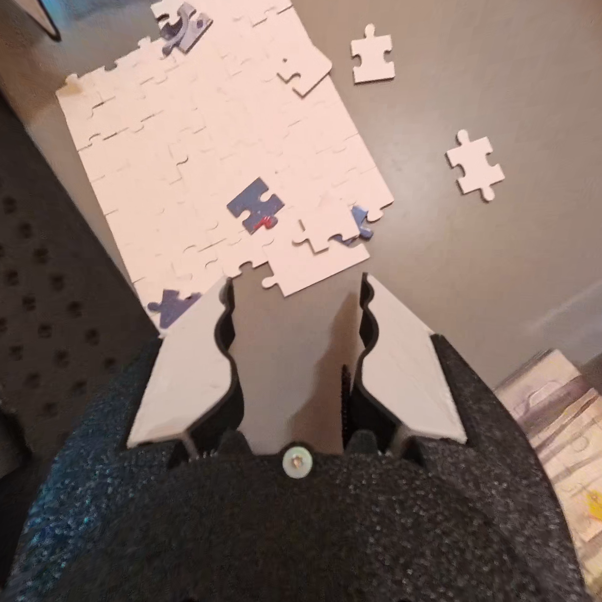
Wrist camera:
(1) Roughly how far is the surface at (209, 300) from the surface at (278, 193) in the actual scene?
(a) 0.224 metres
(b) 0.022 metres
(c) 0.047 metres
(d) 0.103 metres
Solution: d
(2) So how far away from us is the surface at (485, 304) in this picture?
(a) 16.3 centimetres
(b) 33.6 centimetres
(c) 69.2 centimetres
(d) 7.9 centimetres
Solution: a
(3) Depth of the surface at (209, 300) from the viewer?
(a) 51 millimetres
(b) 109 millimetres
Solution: b
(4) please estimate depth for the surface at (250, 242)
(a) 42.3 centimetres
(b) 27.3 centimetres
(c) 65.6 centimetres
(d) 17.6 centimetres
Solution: d
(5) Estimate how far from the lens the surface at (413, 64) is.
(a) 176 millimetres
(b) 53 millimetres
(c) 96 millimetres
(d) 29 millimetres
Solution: a
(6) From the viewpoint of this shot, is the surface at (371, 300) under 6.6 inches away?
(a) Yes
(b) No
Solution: a
